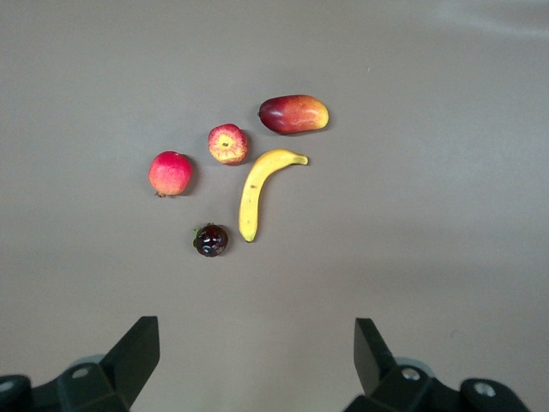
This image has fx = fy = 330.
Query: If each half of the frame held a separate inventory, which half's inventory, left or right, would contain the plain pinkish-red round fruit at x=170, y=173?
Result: left
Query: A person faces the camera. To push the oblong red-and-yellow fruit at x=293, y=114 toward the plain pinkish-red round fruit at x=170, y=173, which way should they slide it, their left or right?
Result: right
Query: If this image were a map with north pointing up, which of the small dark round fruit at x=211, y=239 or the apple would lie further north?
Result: the apple
